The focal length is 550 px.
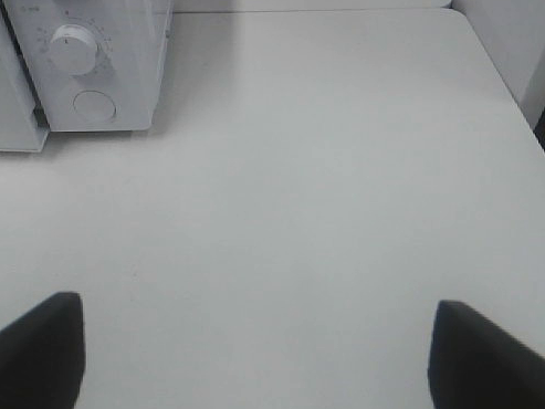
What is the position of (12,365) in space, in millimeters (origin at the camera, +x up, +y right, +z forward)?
(-24, -39, 83)

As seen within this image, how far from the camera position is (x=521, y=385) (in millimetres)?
91

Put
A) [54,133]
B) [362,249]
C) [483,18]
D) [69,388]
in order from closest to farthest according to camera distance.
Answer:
1. [69,388]
2. [362,249]
3. [54,133]
4. [483,18]

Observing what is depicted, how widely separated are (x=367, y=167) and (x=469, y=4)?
0.316m

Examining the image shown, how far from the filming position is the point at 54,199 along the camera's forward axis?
47.5 centimetres

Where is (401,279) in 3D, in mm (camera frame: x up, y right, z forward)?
(-56, 97, 421)

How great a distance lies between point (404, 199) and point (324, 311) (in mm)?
134

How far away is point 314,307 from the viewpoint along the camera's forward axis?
15.87 inches

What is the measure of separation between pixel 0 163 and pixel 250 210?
9.36 inches

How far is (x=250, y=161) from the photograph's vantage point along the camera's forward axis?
50.7cm

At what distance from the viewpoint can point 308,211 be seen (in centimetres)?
46.6

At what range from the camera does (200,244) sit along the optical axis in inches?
17.41

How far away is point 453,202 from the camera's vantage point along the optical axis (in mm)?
474

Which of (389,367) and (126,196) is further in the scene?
(126,196)

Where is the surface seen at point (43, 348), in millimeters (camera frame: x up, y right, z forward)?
(-24, -38, 93)

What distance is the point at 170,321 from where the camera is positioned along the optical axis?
1.299 feet

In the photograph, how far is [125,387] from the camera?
0.364 metres

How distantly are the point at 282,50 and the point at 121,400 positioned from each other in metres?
0.425

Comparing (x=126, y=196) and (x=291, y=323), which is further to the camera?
(x=126, y=196)

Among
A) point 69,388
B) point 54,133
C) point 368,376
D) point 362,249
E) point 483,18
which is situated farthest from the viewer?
point 483,18

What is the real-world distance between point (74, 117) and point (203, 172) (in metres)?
0.129

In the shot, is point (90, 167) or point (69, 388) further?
point (90, 167)

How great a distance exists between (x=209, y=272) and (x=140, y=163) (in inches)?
5.58
